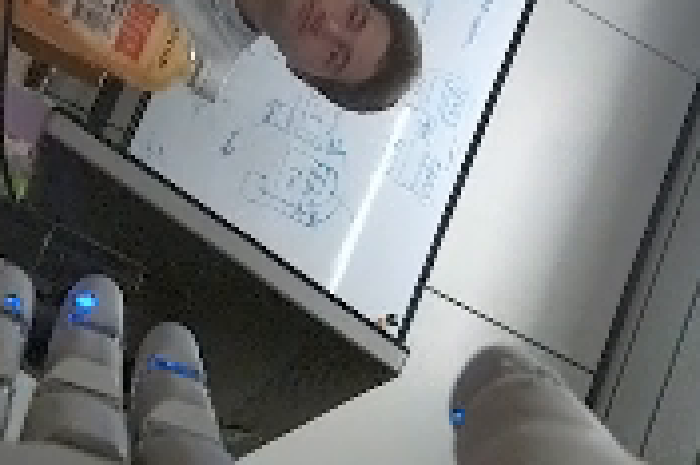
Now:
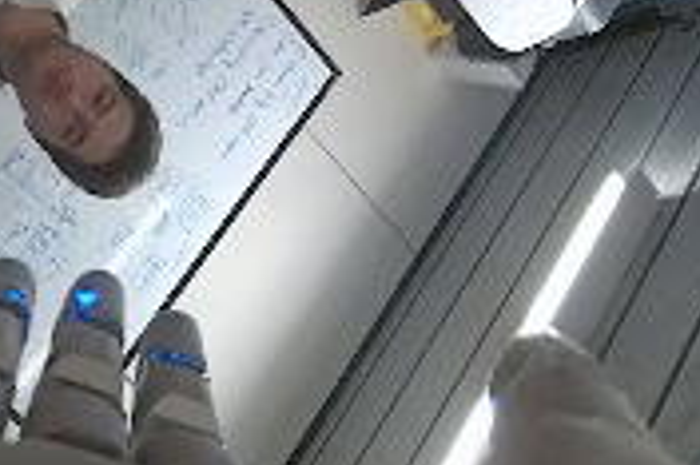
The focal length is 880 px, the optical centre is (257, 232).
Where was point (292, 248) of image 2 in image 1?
[560, 112]
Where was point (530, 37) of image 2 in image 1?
out of view
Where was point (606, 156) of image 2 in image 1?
out of view
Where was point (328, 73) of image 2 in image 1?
out of view
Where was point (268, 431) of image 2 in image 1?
[582, 302]
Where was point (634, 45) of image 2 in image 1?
out of view
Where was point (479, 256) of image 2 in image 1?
out of view
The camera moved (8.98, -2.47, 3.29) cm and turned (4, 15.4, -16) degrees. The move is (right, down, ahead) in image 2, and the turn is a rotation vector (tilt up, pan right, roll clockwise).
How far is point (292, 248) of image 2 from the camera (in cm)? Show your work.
Match in image 1: (560, 112)
Lens distortion: small, but non-square pixels can throw off triangulation
Depth ~ 245.1 cm
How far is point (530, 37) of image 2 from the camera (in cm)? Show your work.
Match in image 1: out of view, so can't triangulate
Depth ~ 204.8 cm
